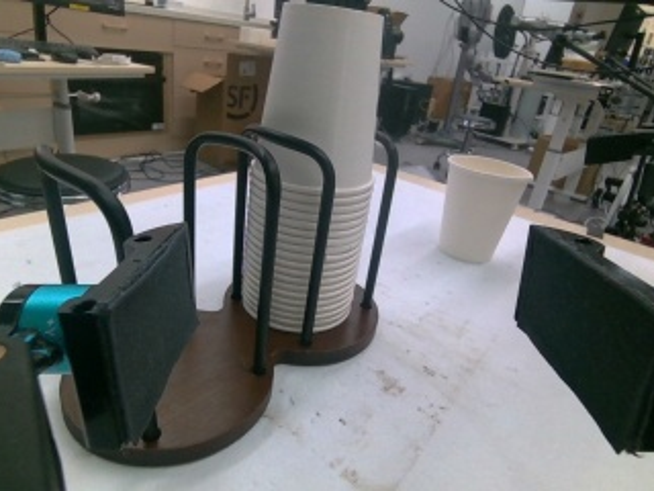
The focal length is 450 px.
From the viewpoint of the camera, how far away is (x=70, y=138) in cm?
179.5

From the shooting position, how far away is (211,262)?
366 mm

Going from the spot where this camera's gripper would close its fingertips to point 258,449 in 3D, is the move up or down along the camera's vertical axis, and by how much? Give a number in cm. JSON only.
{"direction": "down", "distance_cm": 8.9}

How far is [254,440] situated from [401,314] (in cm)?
15.9

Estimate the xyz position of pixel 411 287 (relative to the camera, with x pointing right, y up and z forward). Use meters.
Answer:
(0.071, -0.035, 0.377)

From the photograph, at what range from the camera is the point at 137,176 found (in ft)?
8.015

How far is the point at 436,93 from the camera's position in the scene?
172.34 inches

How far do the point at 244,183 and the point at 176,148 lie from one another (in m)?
2.914

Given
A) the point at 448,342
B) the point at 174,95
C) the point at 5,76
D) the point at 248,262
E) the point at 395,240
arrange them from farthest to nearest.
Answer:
the point at 174,95 > the point at 5,76 > the point at 395,240 > the point at 448,342 > the point at 248,262

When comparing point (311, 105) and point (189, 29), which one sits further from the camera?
point (189, 29)

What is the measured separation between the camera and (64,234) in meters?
0.195

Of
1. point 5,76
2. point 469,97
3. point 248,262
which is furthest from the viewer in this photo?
point 469,97

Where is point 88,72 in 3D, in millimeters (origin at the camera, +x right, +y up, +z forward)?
(-764, 554, 1397)

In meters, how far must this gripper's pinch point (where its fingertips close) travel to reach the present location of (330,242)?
0.141

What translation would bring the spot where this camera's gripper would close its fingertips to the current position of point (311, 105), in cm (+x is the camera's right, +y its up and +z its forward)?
(-1.5, 8.0, 11.6)

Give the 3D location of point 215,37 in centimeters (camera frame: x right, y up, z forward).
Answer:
(-72.8, 135.3, 286.5)

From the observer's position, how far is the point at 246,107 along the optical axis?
2686 mm

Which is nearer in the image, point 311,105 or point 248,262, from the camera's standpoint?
point 311,105

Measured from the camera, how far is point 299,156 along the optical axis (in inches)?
9.32

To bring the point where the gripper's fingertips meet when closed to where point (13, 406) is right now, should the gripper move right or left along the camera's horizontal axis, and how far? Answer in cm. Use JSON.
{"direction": "left", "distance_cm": 4.5}

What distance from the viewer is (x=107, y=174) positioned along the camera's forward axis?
113.6cm

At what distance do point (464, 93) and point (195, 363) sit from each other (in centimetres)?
474.2

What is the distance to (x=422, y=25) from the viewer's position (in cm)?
405.0

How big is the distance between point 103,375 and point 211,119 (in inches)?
112.29

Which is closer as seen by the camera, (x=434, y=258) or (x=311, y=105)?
(x=311, y=105)

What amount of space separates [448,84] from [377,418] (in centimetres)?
461.6

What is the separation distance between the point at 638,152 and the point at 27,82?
2.168m
